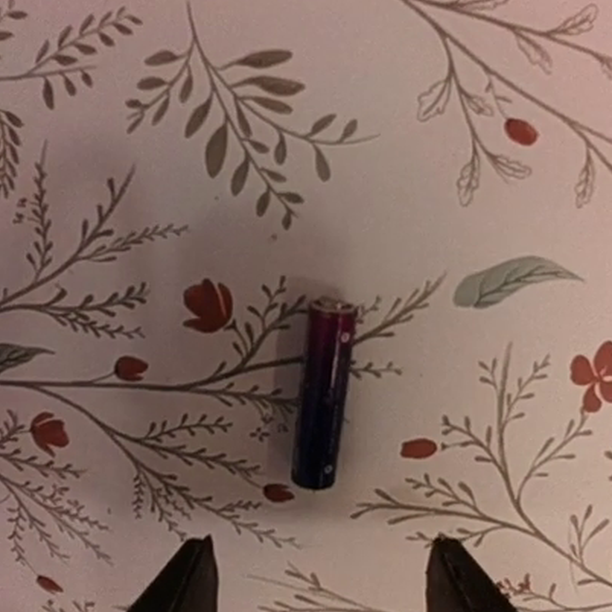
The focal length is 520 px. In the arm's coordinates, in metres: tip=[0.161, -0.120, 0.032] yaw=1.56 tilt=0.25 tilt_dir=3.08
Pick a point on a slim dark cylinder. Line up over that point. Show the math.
Slim dark cylinder: pixel (331, 332)
Spot straight below the gripper: (321, 488)
Error right in the image ≈ 0.003 m
Error up in the image ≈ 0.042 m
Image right, in the arm's axes = (cos(yaw), sin(yaw)) = (cos(1.56), sin(1.56)) = (0.011, 1.000)
Image up, in the arm's axes = (-sin(yaw), cos(yaw)) = (-1.000, 0.011)
Move = error right * image right + error up * image up = 0.003 * (0.011, 1.000) + 0.042 * (-1.000, 0.011) = (-0.042, 0.003) m
New position = tip + move = (0.161, -0.120) + (-0.042, 0.003) = (0.119, -0.117) m
Distance to move = sqrt((-0.042)^2 + 0.003^2) = 0.042 m
Lined up before the move (within 0.02 m)? 0.042 >= 0.02, so no
